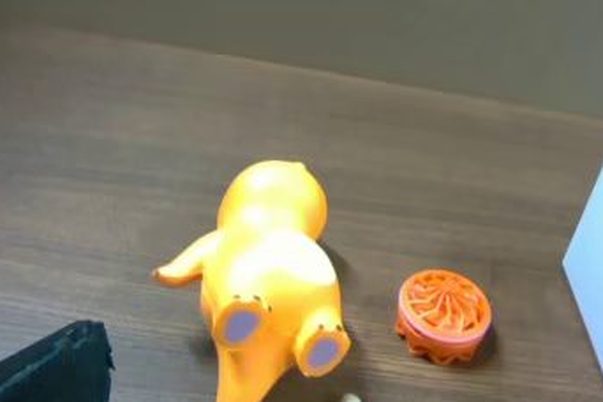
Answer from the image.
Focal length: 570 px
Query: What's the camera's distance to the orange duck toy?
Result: 24.3 cm
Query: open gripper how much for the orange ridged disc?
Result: 5.1 cm
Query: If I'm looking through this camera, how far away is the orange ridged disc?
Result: 30.9 cm
